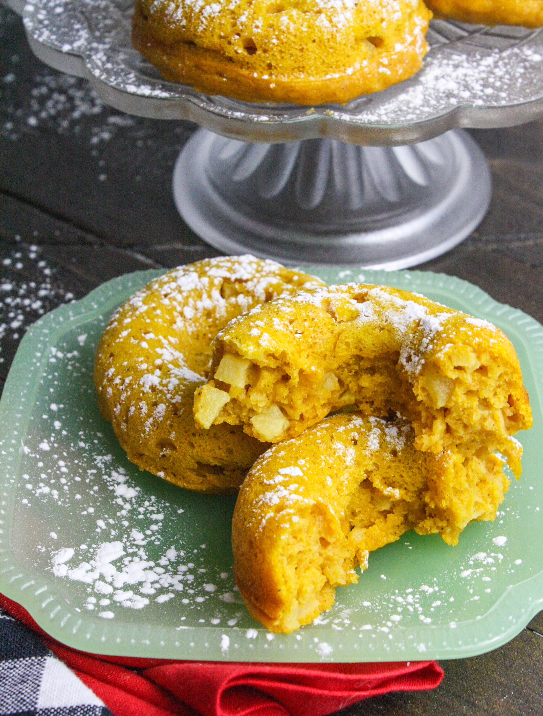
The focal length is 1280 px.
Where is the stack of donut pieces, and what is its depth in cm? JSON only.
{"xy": [280, 424], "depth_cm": 31.6}
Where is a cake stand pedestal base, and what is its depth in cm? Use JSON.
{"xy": [332, 197], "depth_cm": 45.0}
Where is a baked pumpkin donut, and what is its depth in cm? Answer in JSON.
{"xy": [369, 369], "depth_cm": 32.3}
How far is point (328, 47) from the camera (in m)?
0.356
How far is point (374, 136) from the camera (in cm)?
35.6
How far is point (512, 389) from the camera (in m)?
0.309
